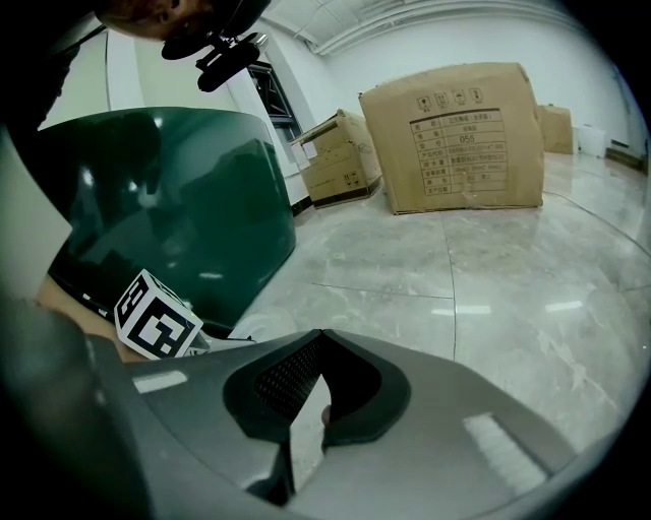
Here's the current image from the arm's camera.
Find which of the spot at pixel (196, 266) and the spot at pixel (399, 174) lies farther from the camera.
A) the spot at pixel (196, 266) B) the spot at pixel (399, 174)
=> B
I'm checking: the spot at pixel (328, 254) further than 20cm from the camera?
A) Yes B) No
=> A
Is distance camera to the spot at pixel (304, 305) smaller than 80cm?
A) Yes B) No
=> A
